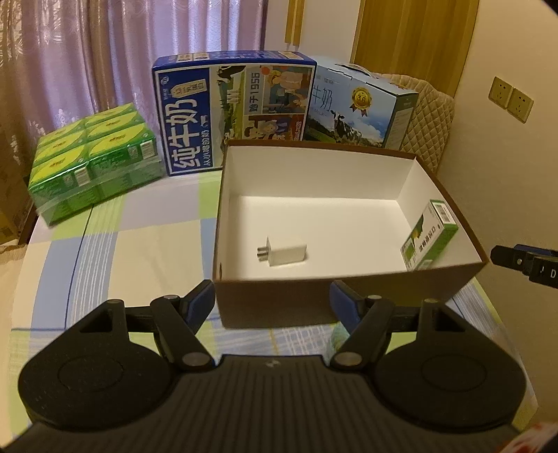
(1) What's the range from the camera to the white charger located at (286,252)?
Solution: approximately 35.0 centimetres
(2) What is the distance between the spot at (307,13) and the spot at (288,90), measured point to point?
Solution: approximately 55.0 centimetres
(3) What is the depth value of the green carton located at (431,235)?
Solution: approximately 31.6 centimetres
